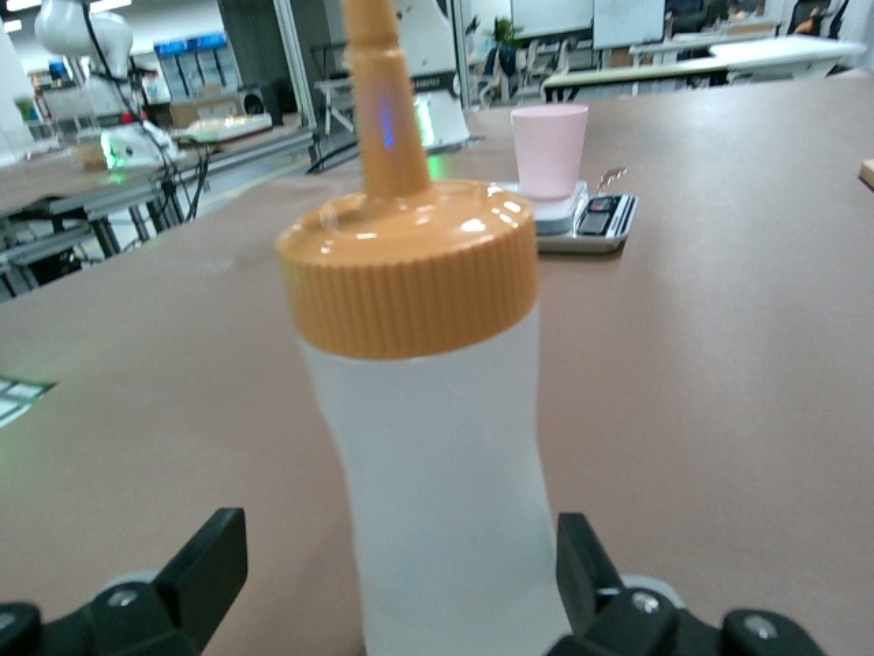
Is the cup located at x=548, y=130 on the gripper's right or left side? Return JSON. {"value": "right"}
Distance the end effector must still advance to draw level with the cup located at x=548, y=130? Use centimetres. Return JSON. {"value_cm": 36.2}
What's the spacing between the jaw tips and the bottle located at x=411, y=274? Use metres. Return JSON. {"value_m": 0.105}
